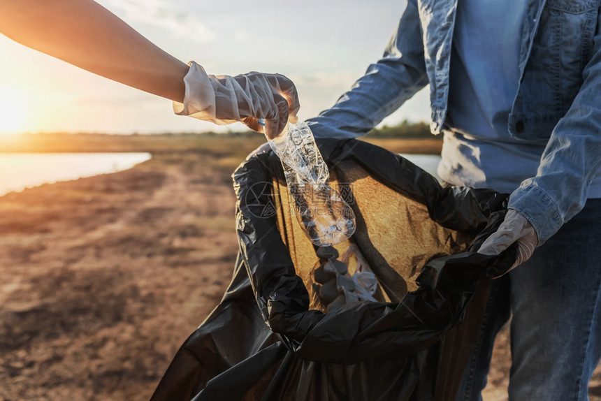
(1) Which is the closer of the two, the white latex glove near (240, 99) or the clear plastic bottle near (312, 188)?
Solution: The white latex glove.
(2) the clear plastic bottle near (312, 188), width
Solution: 0.060 m.
